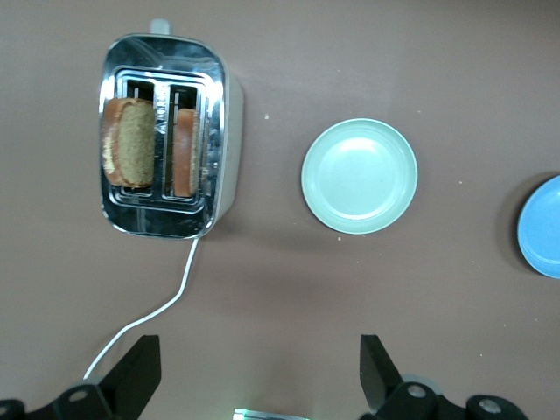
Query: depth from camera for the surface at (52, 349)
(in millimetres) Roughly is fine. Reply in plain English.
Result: The depth is 672 mm.
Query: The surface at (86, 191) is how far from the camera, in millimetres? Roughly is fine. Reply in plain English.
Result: 611 mm, roughly.
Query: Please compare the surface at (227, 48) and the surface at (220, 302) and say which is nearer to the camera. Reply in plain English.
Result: The surface at (227, 48) is closest.
